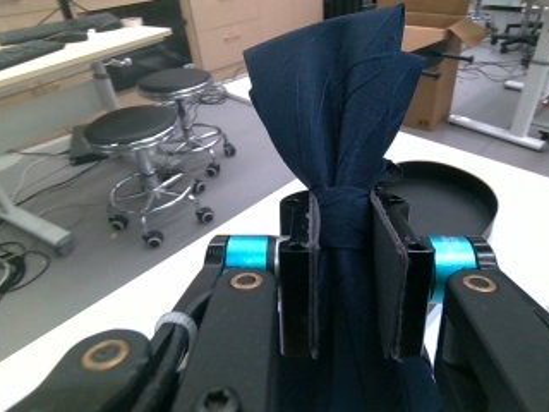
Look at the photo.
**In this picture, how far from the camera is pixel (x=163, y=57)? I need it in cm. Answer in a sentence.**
Measured from the camera, pixel (x=163, y=57) is 252.9 centimetres away.

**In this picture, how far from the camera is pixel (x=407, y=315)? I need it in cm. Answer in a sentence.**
Measured from the camera, pixel (x=407, y=315) is 7.3 centimetres away.

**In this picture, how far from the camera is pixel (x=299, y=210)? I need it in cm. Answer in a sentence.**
Measured from the camera, pixel (x=299, y=210) is 8.8 centimetres away.

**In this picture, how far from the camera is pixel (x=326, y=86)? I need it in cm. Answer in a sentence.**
Measured from the camera, pixel (x=326, y=86) is 9.2 centimetres away.

